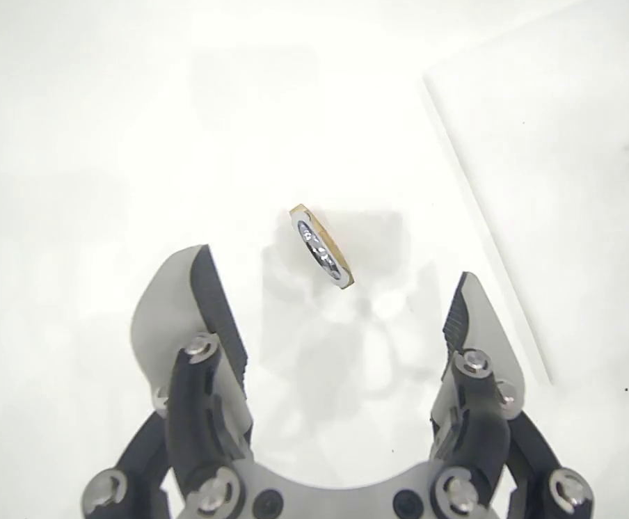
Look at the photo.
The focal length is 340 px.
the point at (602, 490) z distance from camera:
19.1 cm
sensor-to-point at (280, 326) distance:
19.5 cm
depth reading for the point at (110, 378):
20.5 cm
